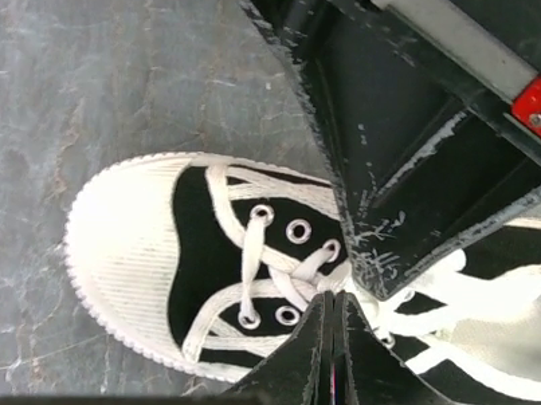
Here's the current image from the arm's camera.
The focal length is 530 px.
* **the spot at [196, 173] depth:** 8.3 inches
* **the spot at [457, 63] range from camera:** 3.4 inches
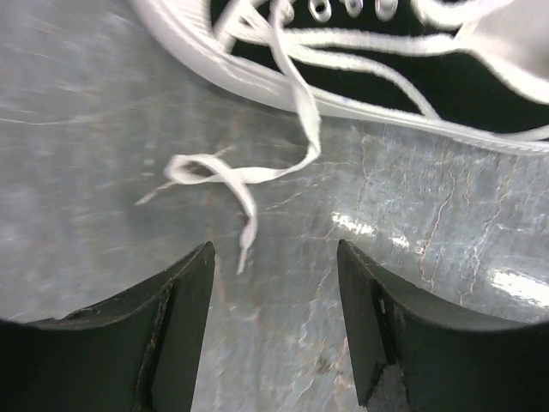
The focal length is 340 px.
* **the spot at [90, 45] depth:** 7.1 inches
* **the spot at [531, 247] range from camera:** 8.2 inches
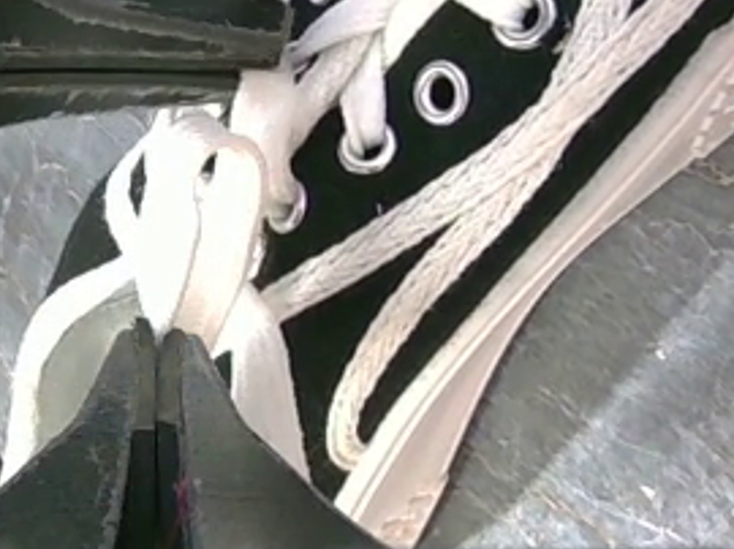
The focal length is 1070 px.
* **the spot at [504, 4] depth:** 5.5 inches
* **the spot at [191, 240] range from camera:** 5.5 inches
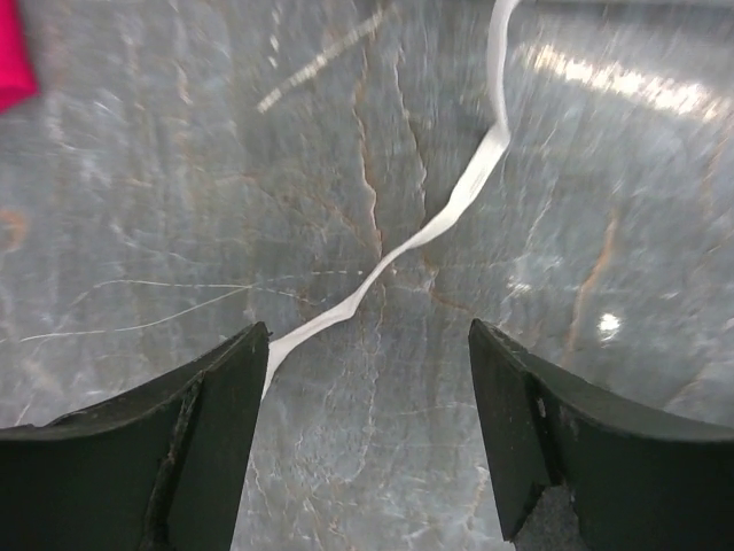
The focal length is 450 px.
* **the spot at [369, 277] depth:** 7.6 inches
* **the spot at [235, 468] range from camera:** 4.4 inches
